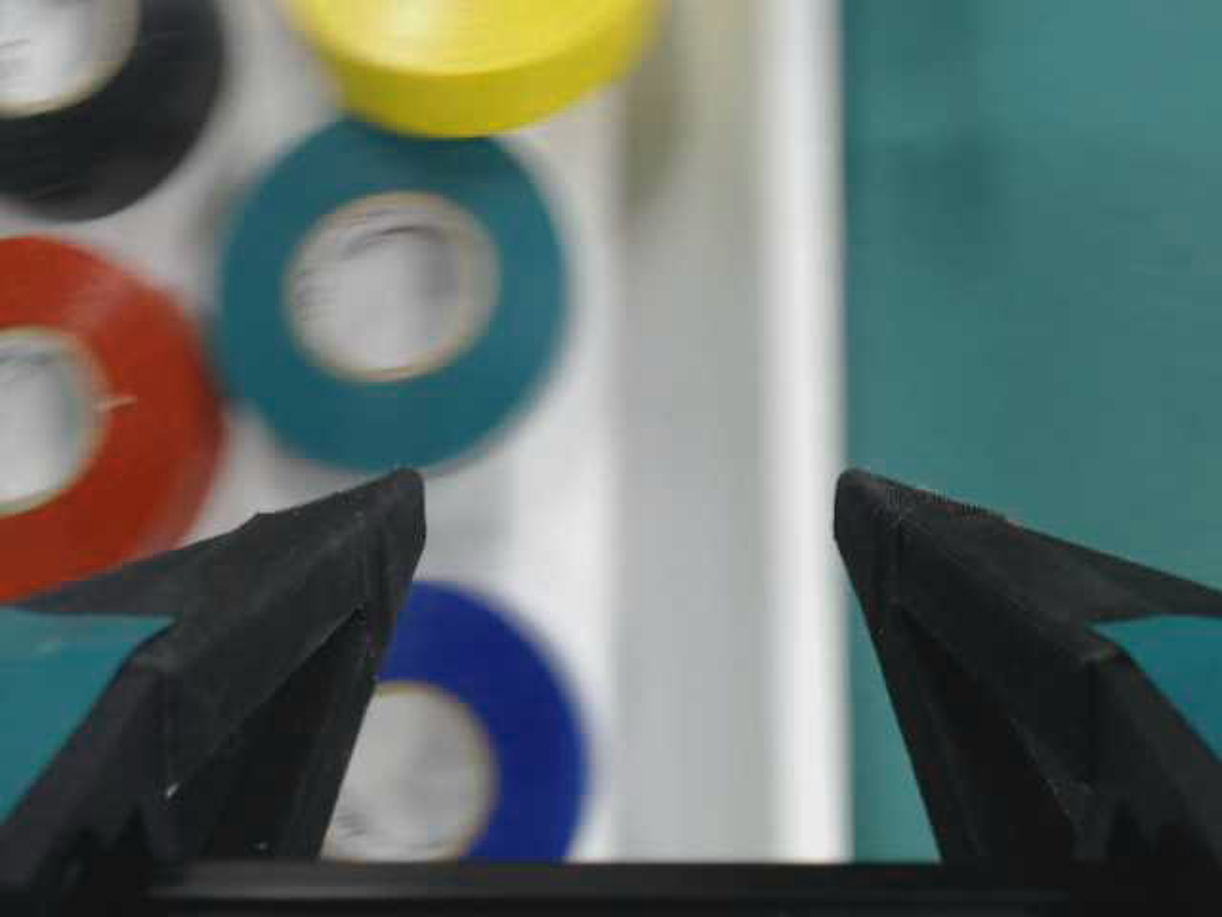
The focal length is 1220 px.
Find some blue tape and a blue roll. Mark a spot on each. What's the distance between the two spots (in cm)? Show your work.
Blue tape: at (451, 644), depth ≈ 23.0 cm
Blue roll: at (417, 419), depth ≈ 23.6 cm
Offset in the image plane ≈ 4.3 cm
Depth offset = 23.6 - 23.0 = 0.6 cm
Straight-line distance = √(offset in the image plane² + depth offset²) = √(4.3² + 0.6²) = 4.3 cm
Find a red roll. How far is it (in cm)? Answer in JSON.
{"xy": [134, 495], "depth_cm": 23.9}
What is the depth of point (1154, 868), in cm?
8.4
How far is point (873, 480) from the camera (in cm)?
15.4
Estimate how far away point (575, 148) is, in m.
0.254
